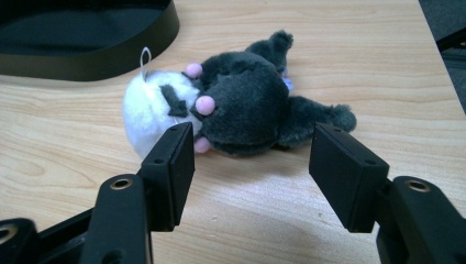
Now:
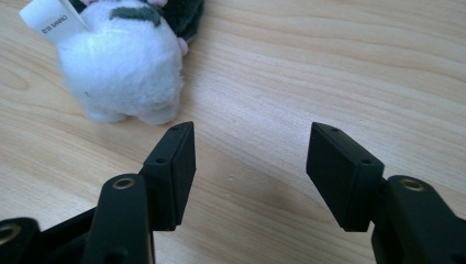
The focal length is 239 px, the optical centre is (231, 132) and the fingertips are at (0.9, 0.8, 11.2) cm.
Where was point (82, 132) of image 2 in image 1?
[84, 201]
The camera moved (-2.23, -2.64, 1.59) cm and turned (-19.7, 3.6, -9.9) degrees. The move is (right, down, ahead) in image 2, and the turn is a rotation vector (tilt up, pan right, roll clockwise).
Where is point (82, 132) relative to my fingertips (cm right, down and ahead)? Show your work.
In image 1: (84, 201)
Lens distortion: small
Corrected for the turn = (84, 201) rotated by (19.7, -3.6, 9.9) degrees = (63, 91)
Shift in y = 91 − 132 = -41 px
Pixels from centre = 91 − 132 = -41 px
Depth = (focal length × move down − pixels from centre × move ahead) / shift = (239 × (-2.64) − (-41) × 1.59) / (-41) = (-630.96 − (-65.19)) / (-41) = -565.77 / (-41) = 13.8 cm
Right of the camera = (x − centre x) × depth / focal length = (82 − 231) × 13.8 / 239 = -8.6 cm
Down from the camera = (y − centre y) × depth / focal length = (132 − 132) × 13.8 / 239 = 0.0 cm
Offset = (right, down, depth) − fingertips = (-8.6, 0.0, 13.8) − (0.9, 0.8, 11.2) = (-9.5, -0.8, 2.6) cm
Would the fingertips close on that exact spot? no
